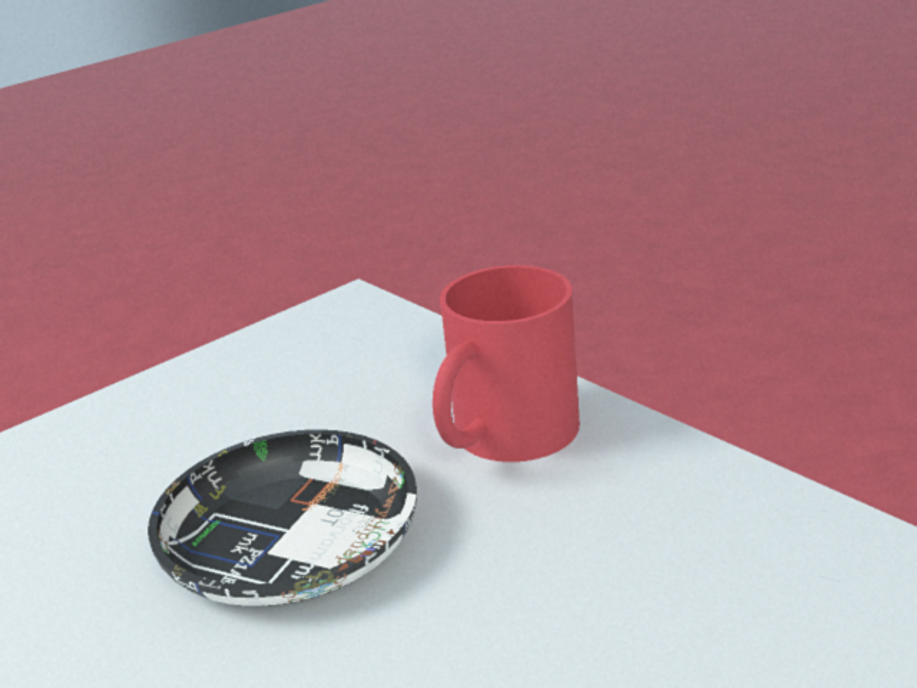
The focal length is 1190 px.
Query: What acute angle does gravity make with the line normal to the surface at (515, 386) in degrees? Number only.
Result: 90
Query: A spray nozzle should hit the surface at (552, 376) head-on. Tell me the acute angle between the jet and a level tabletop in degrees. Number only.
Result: 0
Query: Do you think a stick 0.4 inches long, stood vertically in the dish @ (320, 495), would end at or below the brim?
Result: yes
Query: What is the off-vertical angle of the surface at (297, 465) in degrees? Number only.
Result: 47
